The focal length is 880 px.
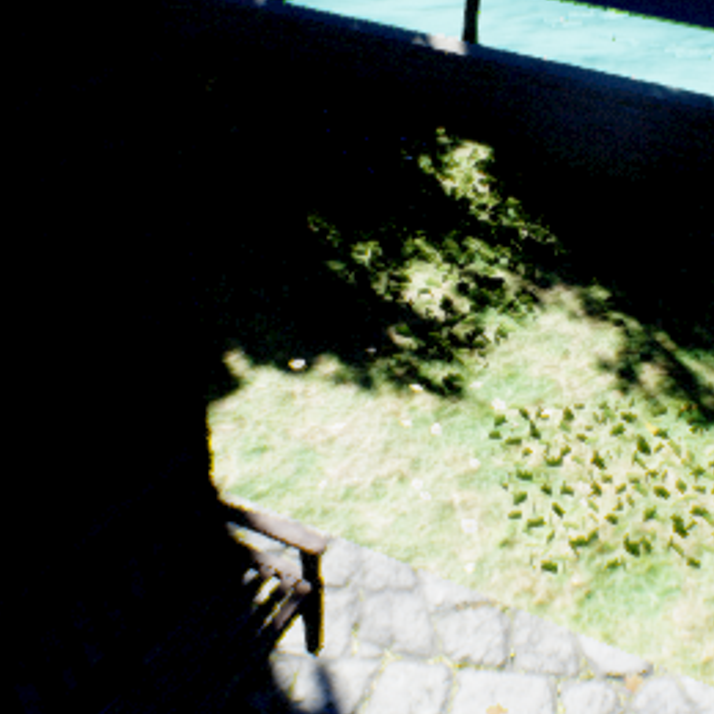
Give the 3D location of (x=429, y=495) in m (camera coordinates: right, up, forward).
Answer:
(0.45, -0.77, 5.03)

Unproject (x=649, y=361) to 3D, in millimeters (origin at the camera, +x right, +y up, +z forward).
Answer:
(2135, -28, 6114)

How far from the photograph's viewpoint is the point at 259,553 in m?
4.20

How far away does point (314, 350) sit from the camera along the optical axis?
6276 millimetres

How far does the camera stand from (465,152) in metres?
9.05

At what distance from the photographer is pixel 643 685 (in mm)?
4105

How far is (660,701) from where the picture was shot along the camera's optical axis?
13.2ft

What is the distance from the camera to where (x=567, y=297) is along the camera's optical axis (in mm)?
6795

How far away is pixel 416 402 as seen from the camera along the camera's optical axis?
5801 mm

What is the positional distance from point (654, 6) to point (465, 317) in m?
13.9

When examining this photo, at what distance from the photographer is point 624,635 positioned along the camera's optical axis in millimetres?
4323

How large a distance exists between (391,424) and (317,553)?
181cm

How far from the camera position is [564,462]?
5.31 m

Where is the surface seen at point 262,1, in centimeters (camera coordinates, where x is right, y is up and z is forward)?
(-105, 421, 1042)
